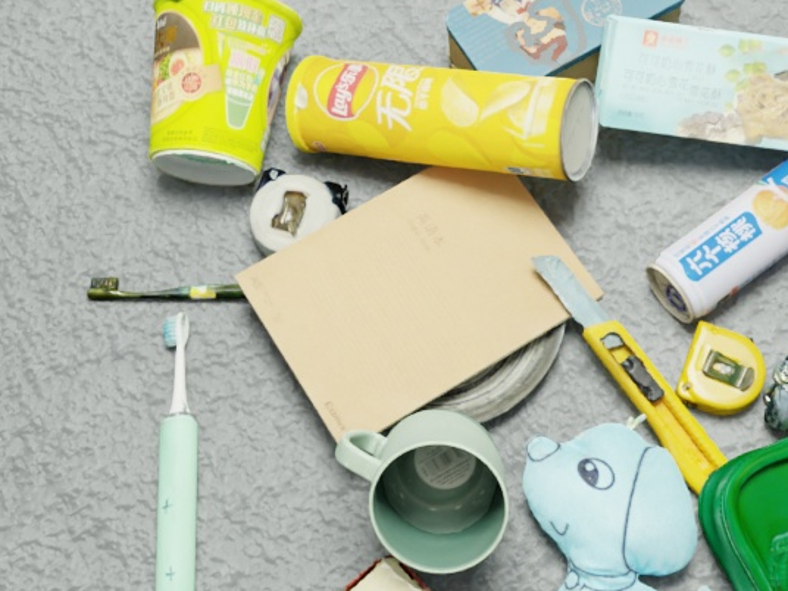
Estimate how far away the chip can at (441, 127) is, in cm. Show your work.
Opposite edges: (284, 101), (598, 133)
Physical size parallel to the image plane: about 22.1 cm
Size in pixels = sqrt((598 - 284)^2 + (133 - 101)^2) = 316 px
Focal length: about 1350 px
Distance = focal length * physical size / size in pixels = 1350 * 22.1 / 316 = 94.4 cm
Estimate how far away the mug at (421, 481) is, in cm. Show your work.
Opposite edges: (337, 460), (502, 461)
Physical size parallel to the image plane: about 10.4 cm
Size in pixels = sqrt((502 - 337)^2 + (461 - 460)^2) = 165 px
Distance = focal length * physical size / size in pixels = 1350 * 10.4 / 165 = 85.1 cm
